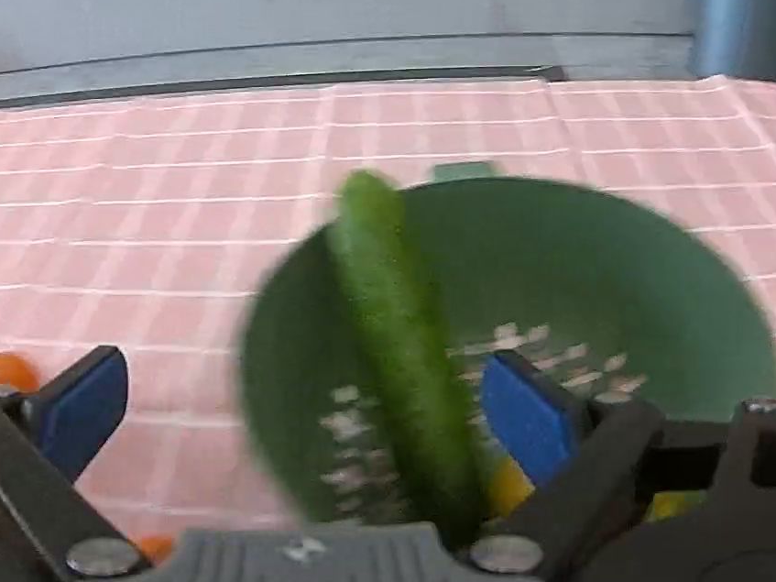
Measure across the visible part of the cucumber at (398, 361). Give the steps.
True size ≈ 2.8 cm
Edge pixels: (373, 369), (446, 347)
Size in the image = sqrt((446 - 373)^2 + (369 - 347)^2) = 76 px
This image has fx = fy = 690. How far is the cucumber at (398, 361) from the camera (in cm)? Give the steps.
Depth = focal length * true size / size in the image = 690 * 2.8 / 76 = 25.4 cm
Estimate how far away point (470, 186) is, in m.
0.30
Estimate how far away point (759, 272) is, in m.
0.33
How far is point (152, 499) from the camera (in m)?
0.27
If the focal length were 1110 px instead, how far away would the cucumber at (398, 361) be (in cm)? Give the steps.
Depth = focal length * true size / size in the image = 1110 * 2.8 / 76 = 40.9 cm
